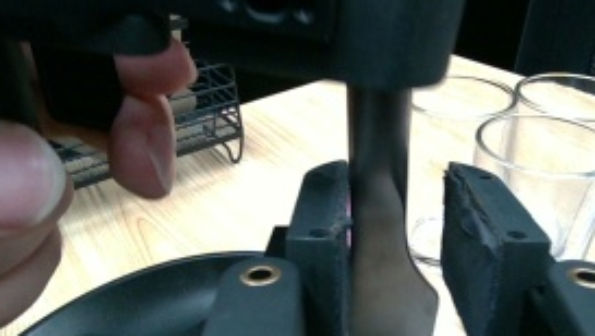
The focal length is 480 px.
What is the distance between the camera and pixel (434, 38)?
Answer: 2.3 inches
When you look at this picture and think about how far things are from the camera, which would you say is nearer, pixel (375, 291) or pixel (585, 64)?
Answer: pixel (375, 291)
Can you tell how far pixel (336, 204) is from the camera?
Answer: 3.9 inches
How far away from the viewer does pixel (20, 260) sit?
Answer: 3.9 inches
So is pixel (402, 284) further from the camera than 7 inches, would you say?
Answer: no
